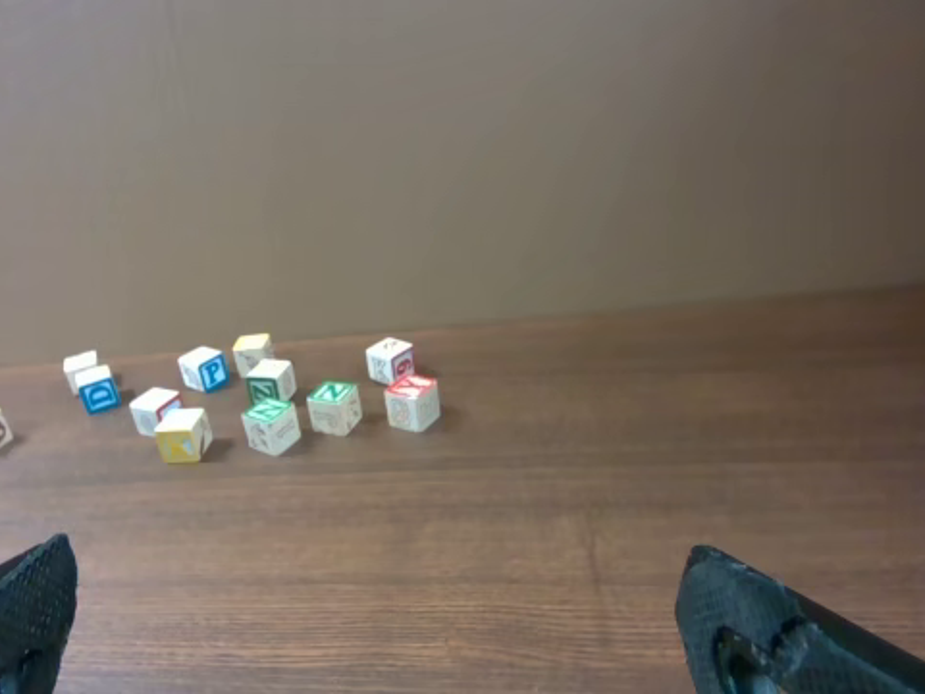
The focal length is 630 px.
is the loose cubes thinner than 9 cm across
(yes/no) Answer: yes
